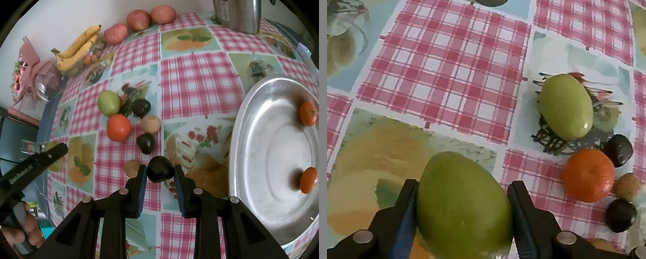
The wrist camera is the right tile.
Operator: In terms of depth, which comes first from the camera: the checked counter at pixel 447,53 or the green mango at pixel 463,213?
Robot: That's the green mango.
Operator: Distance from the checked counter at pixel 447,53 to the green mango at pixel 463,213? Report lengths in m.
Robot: Approximately 0.156 metres.
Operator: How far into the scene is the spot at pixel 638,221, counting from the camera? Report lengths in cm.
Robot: The depth is 20.3 centimetres.
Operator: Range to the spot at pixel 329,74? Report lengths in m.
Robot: 0.186 metres from the camera.
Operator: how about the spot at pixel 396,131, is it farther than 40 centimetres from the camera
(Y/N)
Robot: N
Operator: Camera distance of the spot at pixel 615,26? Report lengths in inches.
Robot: Around 10.4 inches.
